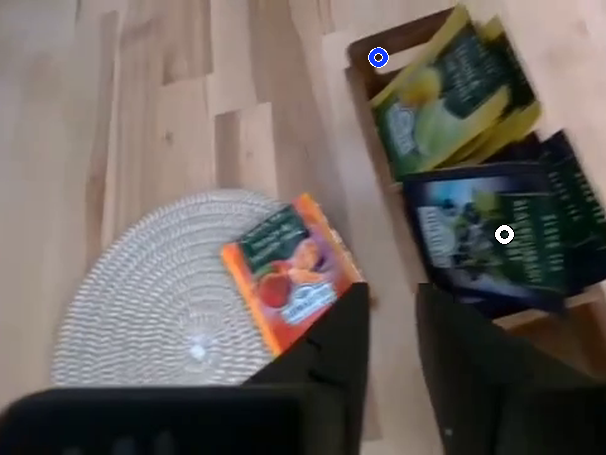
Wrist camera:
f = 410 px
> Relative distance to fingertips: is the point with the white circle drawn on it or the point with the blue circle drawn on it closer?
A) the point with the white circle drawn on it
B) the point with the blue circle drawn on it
A
